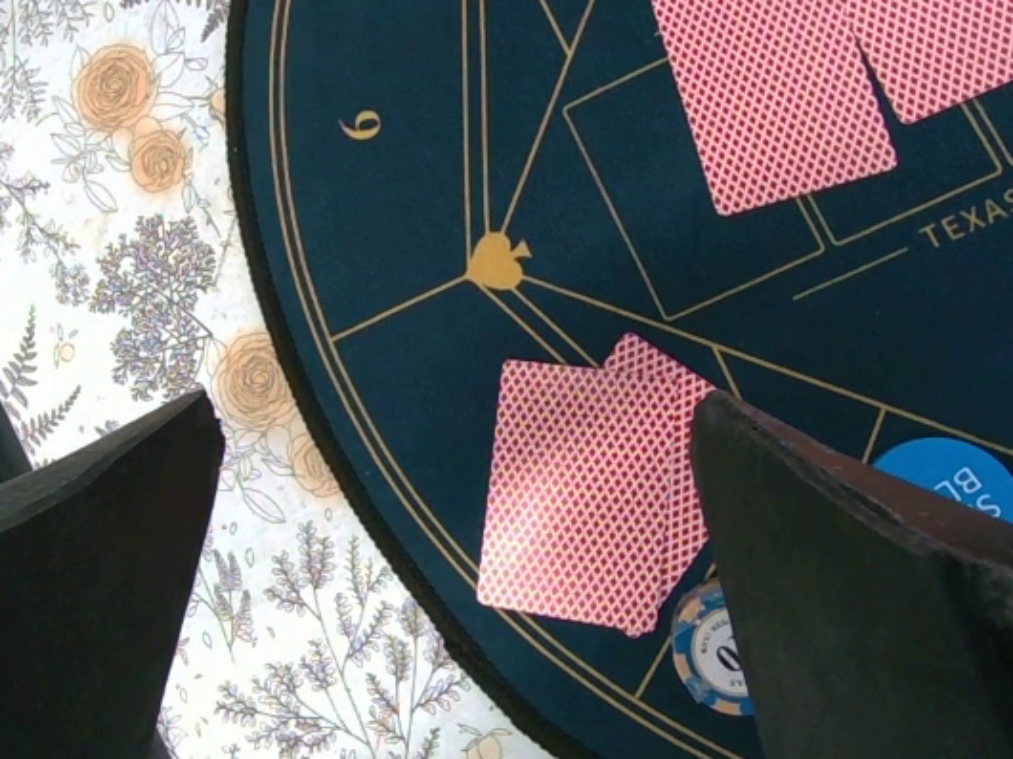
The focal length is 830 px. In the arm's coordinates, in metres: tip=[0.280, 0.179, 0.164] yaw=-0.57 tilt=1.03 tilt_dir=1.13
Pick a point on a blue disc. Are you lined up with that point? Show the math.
Blue disc: pixel (941, 463)
Where the gripper would land, going straight down: (551, 416)
Offset right in the picture ≈ 0.127 m
Offset up in the picture ≈ -0.016 m
Picture right, in the arm's axes = (cos(yaw), sin(yaw)) = (cos(-0.57), sin(-0.57)) = (0.842, -0.540)
Picture up, in the arm's axes = (-sin(yaw), cos(yaw)) = (0.540, 0.842)
Move = offset right * picture right + offset up * picture up = 0.127 * (0.842, -0.540) + (-0.016) * (0.540, 0.842) = (0.098, -0.082) m
Goal = tip + move = (0.280, 0.179) + (0.098, -0.082) = (0.378, 0.097) m
Distance to move = sqrt(0.098^2 + (-0.082)^2) = 0.128 m
Lined up (within 0.02 m)? 0.128 >= 0.02, so no
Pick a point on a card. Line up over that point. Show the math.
Card: pixel (958, 18)
Where the gripper would land, going straight down: (551, 416)
Offset right in the picture ≈ 0.145 m
Offset up in the picture ≈ 0.136 m
Picture right, in the arm's axes = (cos(yaw), sin(yaw)) = (cos(-0.57), sin(-0.57)) = (0.842, -0.540)
Picture up, in the arm's axes = (-sin(yaw), cos(yaw)) = (0.540, 0.842)
Move = offset right * picture right + offset up * picture up = 0.145 * (0.842, -0.540) + 0.136 * (0.540, 0.842) = (0.196, 0.036) m
Goal = tip + move = (0.280, 0.179) + (0.196, 0.036) = (0.476, 0.215) m
Distance to move = sqrt(0.196^2 + 0.036^2) = 0.199 m
Lined up before moving (within 0.02 m)? 0.199 >= 0.02, so no
